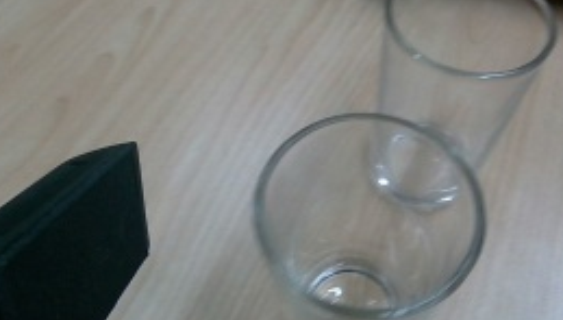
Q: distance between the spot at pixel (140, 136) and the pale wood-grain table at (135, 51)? about 73 millimetres
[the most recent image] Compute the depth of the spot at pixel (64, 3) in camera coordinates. about 359 millimetres
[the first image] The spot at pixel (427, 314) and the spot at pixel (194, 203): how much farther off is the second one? about 141 millimetres
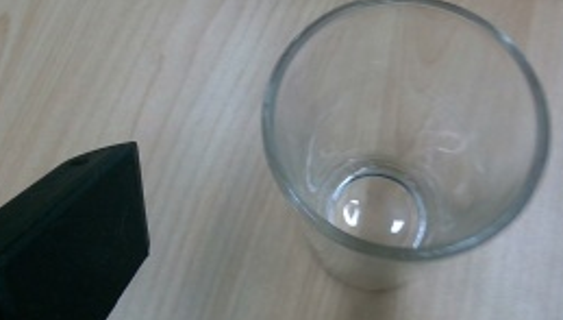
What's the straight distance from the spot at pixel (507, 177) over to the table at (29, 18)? about 259 millimetres
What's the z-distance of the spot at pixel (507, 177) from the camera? about 109 millimetres
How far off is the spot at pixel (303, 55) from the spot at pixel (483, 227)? about 57 millimetres
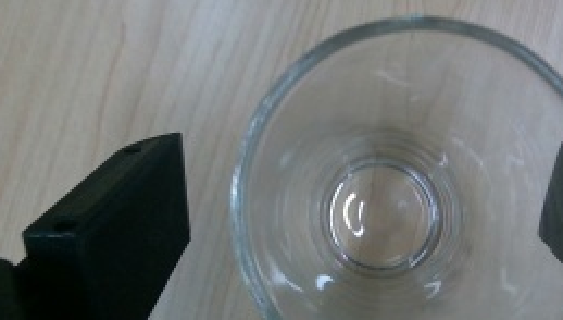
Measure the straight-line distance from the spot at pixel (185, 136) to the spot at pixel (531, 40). about 147 millimetres
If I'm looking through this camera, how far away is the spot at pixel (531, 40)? about 182 millimetres
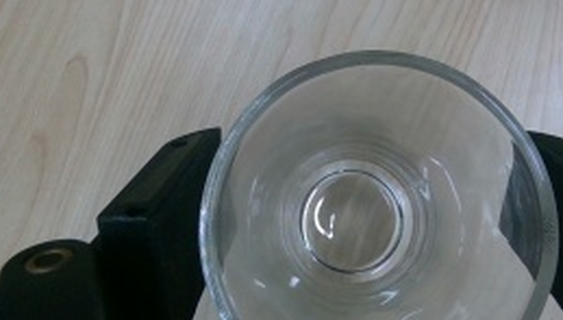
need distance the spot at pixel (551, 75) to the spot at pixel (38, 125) about 243 millimetres
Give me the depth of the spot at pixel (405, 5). about 217 millimetres
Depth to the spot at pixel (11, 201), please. about 236 millimetres
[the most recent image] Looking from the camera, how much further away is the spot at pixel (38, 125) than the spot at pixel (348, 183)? about 56 millimetres
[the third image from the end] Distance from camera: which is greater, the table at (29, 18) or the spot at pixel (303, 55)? the table at (29, 18)
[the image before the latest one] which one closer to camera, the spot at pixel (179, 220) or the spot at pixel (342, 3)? the spot at pixel (179, 220)
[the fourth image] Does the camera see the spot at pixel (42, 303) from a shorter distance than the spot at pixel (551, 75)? yes
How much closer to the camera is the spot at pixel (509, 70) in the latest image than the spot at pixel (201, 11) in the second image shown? 48 millimetres
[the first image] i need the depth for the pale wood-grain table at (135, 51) about 327 millimetres
